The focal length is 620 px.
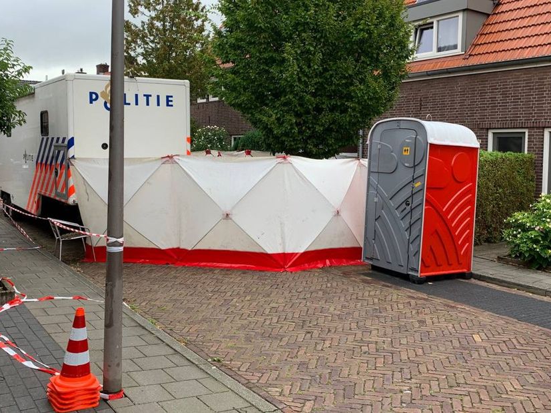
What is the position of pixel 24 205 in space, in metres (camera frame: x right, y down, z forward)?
(-5.40, -0.02, 13.25)

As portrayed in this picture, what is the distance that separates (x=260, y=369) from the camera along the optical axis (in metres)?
5.44

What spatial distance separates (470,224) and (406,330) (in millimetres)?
3357

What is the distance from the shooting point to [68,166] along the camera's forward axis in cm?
1002

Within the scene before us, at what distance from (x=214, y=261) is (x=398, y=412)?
215 inches

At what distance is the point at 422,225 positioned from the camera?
8888 millimetres

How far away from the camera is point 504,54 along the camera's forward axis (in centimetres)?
1382

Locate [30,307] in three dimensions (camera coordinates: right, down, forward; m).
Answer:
(-2.75, 1.14, 6.93)

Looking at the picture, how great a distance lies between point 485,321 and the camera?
7.11 m

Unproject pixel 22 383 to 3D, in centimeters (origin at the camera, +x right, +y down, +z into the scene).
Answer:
(-195, 136, 474)

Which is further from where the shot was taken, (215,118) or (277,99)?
(215,118)

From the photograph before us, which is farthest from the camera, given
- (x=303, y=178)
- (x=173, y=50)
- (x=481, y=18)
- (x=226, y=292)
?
(x=173, y=50)

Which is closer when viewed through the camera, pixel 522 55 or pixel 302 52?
pixel 302 52

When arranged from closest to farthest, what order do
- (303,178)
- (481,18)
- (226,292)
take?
(226,292) < (303,178) < (481,18)

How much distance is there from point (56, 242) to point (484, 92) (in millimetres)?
9649

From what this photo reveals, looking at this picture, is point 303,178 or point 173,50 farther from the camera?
point 173,50

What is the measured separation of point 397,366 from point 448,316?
1940mm

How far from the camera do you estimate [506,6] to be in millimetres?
14979

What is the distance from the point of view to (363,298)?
26.2ft

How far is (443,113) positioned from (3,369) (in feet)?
40.2

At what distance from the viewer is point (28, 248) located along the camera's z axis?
10903 millimetres

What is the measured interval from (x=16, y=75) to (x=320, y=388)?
7732 mm

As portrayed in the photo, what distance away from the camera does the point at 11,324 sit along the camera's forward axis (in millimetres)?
6238
